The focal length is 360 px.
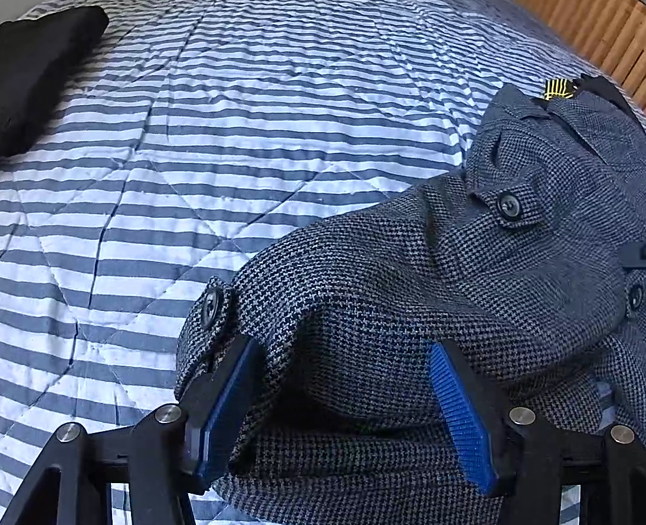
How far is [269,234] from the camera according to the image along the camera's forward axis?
8.69 inches

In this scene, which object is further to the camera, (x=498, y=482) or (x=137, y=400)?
(x=137, y=400)

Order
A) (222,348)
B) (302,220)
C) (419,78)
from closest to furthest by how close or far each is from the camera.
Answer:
(222,348) → (302,220) → (419,78)

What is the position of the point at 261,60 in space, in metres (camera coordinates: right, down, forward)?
(-0.068, -0.211, 0.335)

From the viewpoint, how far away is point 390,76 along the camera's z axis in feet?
1.167

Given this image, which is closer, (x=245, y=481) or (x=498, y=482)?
(x=498, y=482)

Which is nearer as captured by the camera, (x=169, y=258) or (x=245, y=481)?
(x=245, y=481)

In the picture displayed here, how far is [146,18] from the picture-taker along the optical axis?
14.84 inches

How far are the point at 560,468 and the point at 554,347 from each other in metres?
0.086

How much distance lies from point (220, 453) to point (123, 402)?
0.380 feet

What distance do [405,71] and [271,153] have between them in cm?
22.0

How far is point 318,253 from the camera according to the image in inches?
5.02

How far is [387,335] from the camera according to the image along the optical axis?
0.378 feet

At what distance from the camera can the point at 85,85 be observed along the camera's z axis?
278mm

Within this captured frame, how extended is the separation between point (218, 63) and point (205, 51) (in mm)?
39

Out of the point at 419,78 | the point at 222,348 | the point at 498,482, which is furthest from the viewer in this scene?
the point at 419,78

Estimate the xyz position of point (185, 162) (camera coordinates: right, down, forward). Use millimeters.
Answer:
(-101, -71, 244)

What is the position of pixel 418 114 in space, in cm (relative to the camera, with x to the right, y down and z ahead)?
(9.1, -14.2, 31.8)

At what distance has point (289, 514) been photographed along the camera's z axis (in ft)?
0.382

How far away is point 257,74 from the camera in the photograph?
0.318 m

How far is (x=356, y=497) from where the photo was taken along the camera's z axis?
121mm

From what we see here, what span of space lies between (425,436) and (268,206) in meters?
0.166

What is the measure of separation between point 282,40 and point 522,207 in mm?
337
